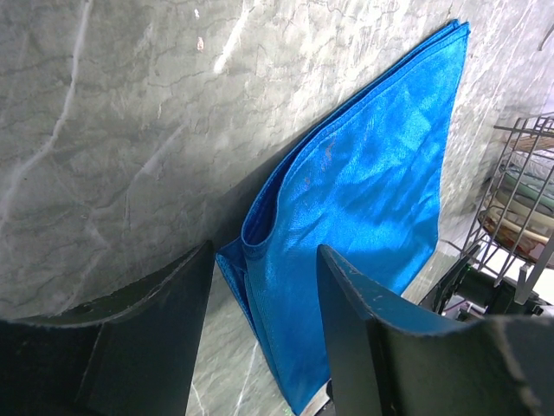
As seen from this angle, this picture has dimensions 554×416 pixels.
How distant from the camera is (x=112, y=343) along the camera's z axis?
0.06 meters

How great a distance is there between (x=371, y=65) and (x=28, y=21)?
6.31 inches

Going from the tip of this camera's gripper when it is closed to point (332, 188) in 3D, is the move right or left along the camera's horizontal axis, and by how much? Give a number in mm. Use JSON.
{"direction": "right", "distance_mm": 39}

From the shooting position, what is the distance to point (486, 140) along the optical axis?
44.1cm

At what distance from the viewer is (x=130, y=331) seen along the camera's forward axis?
7.1 cm

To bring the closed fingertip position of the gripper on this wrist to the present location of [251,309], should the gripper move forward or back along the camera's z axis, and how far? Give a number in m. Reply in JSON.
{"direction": "forward", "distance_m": 0.034}

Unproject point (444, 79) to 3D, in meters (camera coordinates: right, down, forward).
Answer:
(0.124, -0.096, 0.247)

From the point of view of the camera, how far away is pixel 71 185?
0.333 ft

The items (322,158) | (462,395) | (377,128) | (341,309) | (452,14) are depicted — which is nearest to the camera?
(462,395)

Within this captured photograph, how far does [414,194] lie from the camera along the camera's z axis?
0.983 ft

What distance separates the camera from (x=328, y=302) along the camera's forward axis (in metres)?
0.12

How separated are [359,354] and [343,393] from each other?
1.01 inches

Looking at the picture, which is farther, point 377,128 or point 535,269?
point 535,269

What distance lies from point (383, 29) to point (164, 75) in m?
0.13

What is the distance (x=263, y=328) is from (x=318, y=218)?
71 mm

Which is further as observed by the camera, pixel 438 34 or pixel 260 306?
pixel 438 34

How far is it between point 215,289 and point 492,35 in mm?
327

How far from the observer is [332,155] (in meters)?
0.19

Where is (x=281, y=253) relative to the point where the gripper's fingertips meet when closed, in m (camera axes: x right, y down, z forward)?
(0.009, 0.006, 0.035)

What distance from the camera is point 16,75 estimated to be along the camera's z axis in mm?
83

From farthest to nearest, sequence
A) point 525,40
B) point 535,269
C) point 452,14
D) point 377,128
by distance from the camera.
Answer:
1. point 535,269
2. point 525,40
3. point 452,14
4. point 377,128

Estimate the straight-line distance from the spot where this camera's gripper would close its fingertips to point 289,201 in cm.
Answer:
3.5

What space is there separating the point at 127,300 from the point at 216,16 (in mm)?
94

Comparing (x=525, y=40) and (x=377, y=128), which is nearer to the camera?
(x=377, y=128)

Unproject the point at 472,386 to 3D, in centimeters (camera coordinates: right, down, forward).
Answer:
(2.2, 2.0, 3.7)

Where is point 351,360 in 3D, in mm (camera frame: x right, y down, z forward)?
(18, 36, 80)

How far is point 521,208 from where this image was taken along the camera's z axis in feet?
1.56
